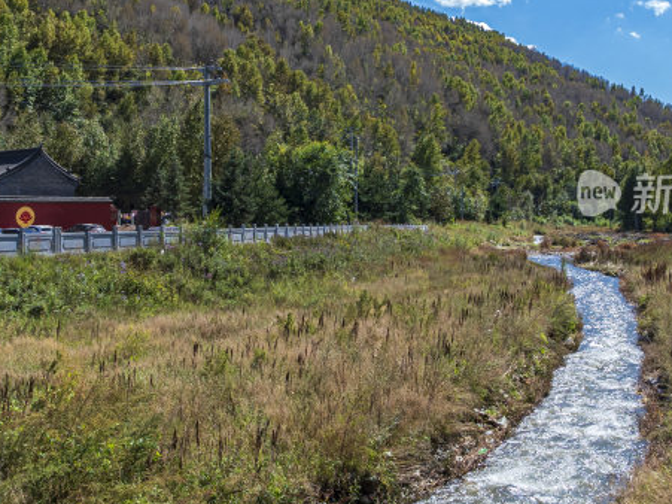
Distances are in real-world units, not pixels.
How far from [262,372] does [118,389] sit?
3107 mm

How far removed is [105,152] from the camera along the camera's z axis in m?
61.8

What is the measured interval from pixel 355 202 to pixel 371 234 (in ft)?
72.6

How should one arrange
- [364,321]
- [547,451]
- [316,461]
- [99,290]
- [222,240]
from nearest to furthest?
1. [316,461]
2. [547,451]
3. [364,321]
4. [99,290]
5. [222,240]

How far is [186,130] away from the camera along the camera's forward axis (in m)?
63.7

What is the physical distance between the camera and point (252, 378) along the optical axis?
1079 centimetres

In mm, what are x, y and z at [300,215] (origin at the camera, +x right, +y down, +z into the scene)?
(-3516, -3619, 59494)

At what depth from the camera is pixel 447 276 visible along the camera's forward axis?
29674 mm

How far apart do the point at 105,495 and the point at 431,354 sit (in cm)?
825

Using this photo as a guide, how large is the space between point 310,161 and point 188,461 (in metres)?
55.0

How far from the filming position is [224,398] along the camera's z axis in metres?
9.76

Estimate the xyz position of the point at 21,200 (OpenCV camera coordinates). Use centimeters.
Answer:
(-1799, -296, 3451)

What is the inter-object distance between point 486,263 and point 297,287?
46.5ft

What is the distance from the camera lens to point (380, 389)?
10688 mm

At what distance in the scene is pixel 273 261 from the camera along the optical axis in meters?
28.1

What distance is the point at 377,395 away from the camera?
10.5 meters

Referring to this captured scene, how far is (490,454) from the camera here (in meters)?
10.6

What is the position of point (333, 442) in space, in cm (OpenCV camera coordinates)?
(-6, 252, 860)

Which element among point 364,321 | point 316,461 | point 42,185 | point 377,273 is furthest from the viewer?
point 42,185

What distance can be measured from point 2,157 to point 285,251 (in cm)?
2984

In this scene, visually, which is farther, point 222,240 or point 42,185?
point 42,185

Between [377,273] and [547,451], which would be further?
[377,273]

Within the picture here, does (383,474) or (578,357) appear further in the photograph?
(578,357)
